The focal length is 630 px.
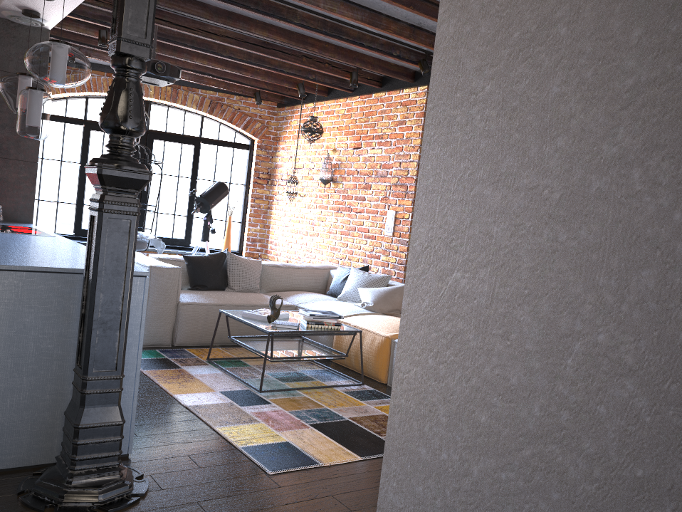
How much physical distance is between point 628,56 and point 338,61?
19.3 feet

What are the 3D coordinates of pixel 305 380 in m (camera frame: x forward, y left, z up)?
(4.49, 0.26, -0.89)

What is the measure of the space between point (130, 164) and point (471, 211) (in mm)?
1882

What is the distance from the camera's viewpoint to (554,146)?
665 mm

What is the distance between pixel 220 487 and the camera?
265 centimetres

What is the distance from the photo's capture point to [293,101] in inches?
321

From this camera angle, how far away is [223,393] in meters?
3.95

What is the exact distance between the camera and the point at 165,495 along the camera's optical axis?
252cm

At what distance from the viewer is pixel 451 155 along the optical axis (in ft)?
2.59

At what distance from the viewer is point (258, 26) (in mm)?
5228

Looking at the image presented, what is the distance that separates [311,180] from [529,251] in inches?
282

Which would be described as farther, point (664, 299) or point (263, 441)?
point (263, 441)

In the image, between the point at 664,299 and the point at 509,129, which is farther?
the point at 509,129

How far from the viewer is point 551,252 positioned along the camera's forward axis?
2.17 feet

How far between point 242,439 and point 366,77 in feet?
14.5

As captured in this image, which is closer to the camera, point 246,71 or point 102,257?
point 102,257

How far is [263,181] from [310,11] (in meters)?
3.95

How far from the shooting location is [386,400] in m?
4.22

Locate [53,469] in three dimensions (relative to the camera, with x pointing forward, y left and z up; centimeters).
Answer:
(248, 112, -84)

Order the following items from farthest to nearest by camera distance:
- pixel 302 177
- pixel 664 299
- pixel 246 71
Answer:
pixel 302 177
pixel 246 71
pixel 664 299

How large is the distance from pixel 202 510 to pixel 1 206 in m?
3.59

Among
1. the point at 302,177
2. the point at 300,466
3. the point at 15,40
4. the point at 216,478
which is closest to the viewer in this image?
the point at 216,478

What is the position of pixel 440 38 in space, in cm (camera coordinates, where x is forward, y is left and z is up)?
(82, -13, 28)
